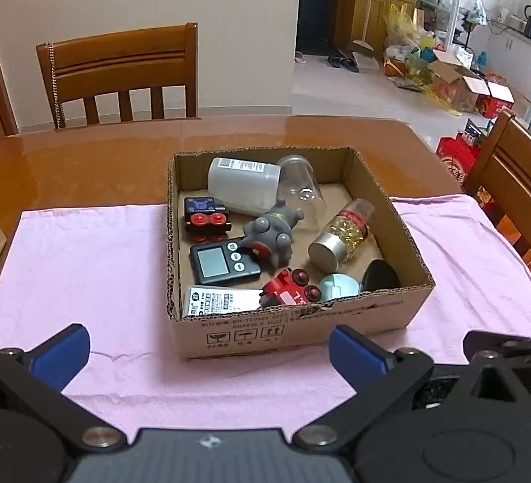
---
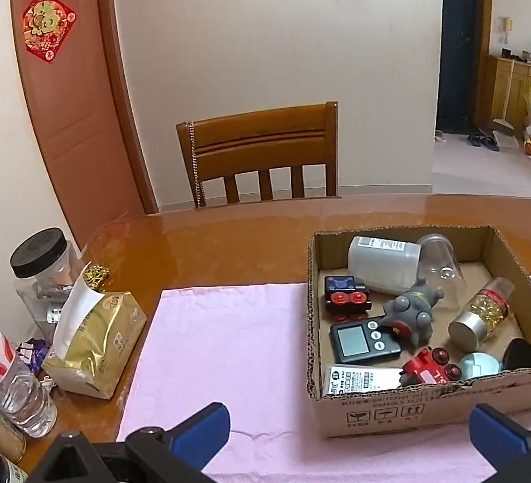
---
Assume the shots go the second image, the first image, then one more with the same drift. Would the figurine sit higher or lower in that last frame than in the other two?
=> higher
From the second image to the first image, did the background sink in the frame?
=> no
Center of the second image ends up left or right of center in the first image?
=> left
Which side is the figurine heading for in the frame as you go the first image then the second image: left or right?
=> right
